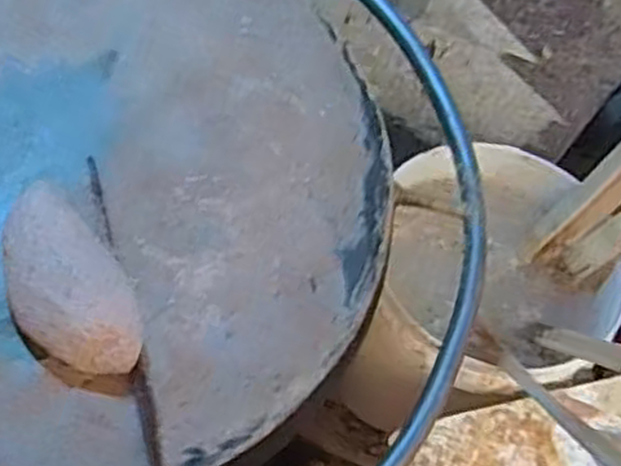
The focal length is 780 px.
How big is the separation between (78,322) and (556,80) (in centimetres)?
74.5

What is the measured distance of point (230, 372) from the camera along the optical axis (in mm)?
595

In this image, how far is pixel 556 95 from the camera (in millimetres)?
1077

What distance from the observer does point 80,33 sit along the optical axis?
28.58 inches

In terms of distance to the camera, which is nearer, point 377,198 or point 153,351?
point 153,351

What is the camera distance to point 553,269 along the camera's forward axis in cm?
97.6

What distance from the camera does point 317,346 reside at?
0.62 meters

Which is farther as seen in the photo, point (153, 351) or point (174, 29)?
point (174, 29)

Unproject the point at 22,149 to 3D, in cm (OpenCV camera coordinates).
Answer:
(-25.1, -7.4, 65.0)

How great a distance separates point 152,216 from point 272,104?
6.51 inches

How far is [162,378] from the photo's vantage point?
577mm

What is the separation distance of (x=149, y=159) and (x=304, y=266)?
0.532 feet

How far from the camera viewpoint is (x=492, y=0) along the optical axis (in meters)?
1.04

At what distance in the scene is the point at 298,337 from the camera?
24.37 inches

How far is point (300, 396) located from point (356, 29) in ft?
2.19

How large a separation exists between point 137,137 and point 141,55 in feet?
0.31

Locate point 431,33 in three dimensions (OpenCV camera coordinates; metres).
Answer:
(0.147, -0.256, 1.084)

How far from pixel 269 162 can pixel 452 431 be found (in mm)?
330

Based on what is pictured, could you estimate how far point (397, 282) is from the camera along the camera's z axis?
3.108 ft

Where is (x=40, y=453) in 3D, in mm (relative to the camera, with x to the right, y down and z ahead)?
(-194, 160, 527)
